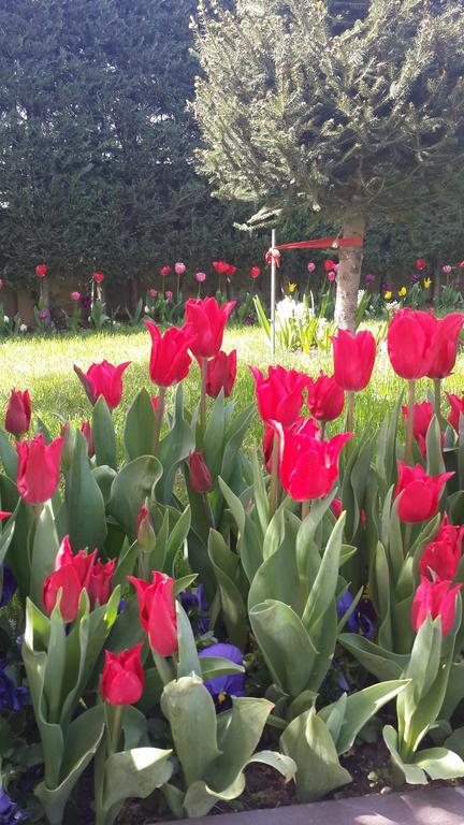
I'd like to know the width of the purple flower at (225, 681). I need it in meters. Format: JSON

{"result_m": 0.05}

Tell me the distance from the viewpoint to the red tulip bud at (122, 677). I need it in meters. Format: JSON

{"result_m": 1.09}

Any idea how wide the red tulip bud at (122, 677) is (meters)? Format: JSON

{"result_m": 0.04}

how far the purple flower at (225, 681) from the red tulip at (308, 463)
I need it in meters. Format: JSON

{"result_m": 0.28}

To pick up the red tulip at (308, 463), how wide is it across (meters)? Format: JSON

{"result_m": 0.07}

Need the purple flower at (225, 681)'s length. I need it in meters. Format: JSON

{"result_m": 0.07}

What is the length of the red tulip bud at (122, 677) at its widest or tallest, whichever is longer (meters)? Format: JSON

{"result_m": 0.05}

